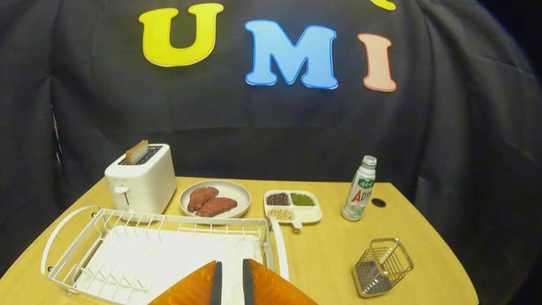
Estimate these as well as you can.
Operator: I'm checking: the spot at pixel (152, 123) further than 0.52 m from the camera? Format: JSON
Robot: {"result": true}
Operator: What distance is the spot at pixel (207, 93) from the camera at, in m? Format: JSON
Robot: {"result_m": 0.788}
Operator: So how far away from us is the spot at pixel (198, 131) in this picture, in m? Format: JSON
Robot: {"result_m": 0.819}
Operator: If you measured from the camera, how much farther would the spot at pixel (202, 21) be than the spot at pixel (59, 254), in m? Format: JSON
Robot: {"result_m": 0.420}
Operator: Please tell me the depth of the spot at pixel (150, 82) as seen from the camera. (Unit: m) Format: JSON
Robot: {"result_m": 0.731}
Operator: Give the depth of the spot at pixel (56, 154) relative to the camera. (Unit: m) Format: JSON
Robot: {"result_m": 0.680}
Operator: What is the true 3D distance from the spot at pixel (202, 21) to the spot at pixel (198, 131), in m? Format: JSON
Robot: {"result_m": 0.522}
